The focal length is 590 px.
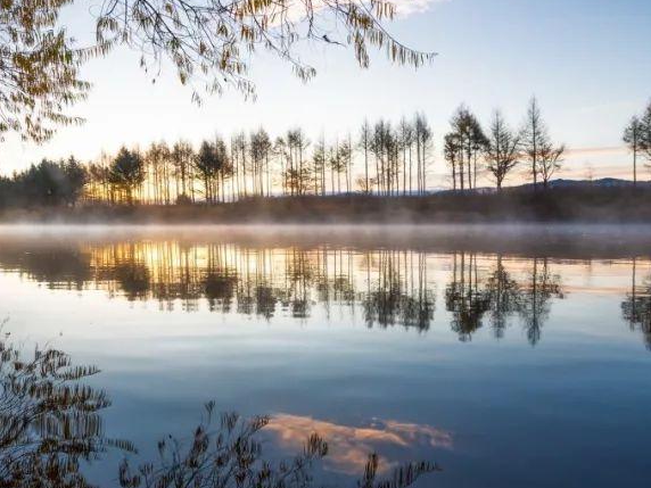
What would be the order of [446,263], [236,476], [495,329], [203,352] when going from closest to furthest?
[236,476], [203,352], [495,329], [446,263]

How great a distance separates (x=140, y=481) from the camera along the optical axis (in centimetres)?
458

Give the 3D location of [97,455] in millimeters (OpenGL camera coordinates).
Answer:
(-2097, -1958, -5059)

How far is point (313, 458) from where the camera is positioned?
5.35m

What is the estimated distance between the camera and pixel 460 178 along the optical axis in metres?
85.6

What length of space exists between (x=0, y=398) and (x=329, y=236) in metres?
47.8

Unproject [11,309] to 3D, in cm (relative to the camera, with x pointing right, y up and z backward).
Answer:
(-766, -160, -1331)

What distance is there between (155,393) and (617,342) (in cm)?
792

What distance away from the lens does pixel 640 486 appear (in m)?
5.25

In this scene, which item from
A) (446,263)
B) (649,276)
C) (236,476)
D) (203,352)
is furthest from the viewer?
(446,263)

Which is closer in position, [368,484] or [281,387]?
[368,484]

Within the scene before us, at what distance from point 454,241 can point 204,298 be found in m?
30.6

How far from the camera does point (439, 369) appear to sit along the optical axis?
8.87 metres

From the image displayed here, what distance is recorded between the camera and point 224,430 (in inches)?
234

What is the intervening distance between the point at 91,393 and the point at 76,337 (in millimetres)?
3833

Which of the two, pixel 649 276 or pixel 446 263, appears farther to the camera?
pixel 446 263

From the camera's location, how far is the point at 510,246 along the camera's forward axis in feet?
126

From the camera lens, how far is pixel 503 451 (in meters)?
5.87

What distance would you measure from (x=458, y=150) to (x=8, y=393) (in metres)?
80.2

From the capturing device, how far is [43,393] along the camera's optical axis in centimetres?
684

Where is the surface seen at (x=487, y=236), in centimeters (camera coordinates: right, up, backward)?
(1268, 43, -5180)

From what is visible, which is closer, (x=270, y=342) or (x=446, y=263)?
(x=270, y=342)

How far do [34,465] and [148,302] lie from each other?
10331mm
